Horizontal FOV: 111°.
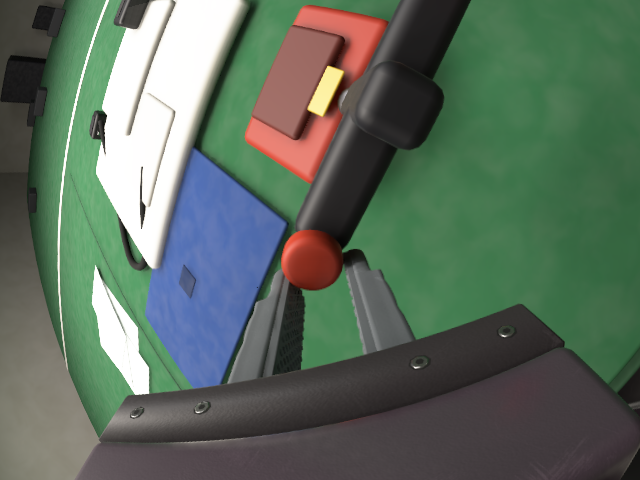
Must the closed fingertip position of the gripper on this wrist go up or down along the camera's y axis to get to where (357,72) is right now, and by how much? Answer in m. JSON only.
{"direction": "up", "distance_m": 0.182}

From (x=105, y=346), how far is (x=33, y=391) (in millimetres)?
2686

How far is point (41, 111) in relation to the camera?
2256 mm

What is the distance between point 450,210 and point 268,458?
12.97 inches

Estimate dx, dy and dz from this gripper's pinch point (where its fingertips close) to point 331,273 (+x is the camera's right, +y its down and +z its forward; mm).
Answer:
(4, -6, -27)

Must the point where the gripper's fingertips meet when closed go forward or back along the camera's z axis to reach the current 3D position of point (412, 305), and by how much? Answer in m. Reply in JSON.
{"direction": "forward", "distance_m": 0.183}

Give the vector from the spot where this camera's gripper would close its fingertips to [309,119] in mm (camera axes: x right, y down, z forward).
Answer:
(-13, -145, 138)

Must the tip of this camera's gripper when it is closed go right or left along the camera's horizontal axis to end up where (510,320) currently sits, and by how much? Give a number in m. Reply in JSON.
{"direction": "right", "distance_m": 0.042}

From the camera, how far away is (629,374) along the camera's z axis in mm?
250

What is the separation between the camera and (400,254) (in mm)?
372

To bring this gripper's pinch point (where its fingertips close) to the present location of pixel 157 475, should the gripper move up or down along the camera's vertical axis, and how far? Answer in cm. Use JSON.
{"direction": "down", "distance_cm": 2.4}

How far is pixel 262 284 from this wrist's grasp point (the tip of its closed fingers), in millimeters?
329

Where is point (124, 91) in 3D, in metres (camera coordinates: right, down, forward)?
(-0.507, -0.385, 0.691)

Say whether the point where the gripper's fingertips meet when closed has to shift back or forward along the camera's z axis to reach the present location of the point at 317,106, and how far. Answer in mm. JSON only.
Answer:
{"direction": "forward", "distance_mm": 119}

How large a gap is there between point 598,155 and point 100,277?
52.71 inches

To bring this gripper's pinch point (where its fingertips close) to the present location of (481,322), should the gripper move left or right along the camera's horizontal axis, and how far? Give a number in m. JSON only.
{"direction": "right", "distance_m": 0.036}

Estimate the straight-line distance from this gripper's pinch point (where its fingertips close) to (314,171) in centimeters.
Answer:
16.9

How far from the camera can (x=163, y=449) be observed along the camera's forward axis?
0.177 feet

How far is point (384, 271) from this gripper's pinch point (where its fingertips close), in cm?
21.5

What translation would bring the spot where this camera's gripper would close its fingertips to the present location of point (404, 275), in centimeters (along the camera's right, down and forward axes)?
(9.6, 2.0, 18.7)
